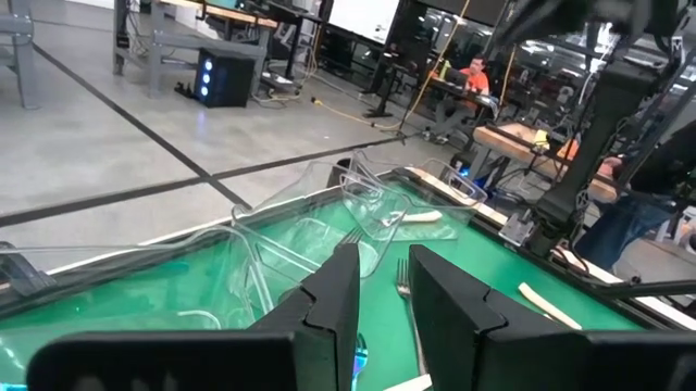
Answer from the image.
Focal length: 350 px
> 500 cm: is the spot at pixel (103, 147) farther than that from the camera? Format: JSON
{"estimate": false}
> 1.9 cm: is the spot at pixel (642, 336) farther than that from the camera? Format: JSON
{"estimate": true}
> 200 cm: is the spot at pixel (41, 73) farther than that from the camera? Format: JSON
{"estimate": true}
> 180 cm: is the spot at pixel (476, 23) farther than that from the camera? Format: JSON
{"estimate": true}
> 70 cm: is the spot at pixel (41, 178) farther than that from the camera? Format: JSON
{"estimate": true}
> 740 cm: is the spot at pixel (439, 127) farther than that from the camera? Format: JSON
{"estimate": false}
